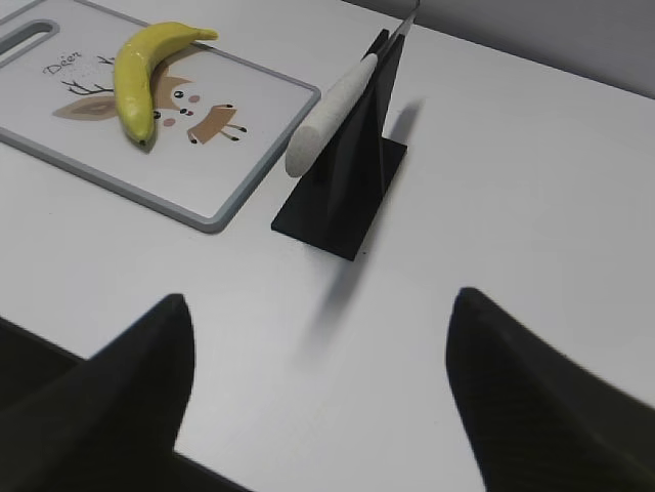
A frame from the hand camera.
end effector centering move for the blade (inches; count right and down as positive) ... 3, -2
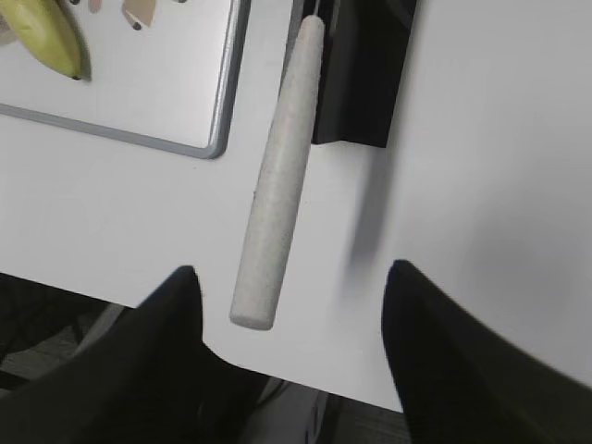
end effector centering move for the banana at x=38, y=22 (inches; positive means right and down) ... -6, -2
